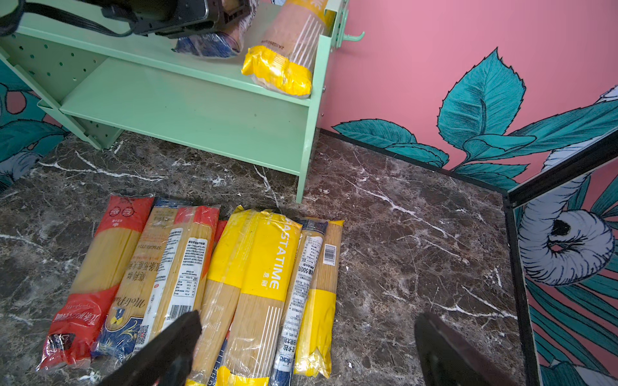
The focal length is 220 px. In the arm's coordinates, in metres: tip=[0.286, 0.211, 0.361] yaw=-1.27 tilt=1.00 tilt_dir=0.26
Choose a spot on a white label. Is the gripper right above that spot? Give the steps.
White label: at (177, 232)
Spot straight below the gripper: (293, 333)
Error right in the image: about -0.218 m
Error up in the image: about 0.151 m
Image right, in the arm's axes = (cos(yaw), sin(yaw)) = (cos(-1.27), sin(-1.27)) = (0.296, -0.955)
Image up, in the arm's axes = (-sin(yaw), cos(yaw)) = (0.955, 0.296)
Move = error right * image right + error up * image up = -0.218 * (0.296, -0.955) + 0.151 * (0.955, 0.296) = (0.080, 0.253) m
Goal = tip + move = (0.286, 0.211) + (0.080, 0.253) = (0.366, 0.464) m
Distance to move = sqrt(0.080^2 + 0.253^2) = 0.265 m
Lined up (within 0.02 m)? 0.265 >= 0.02, so no
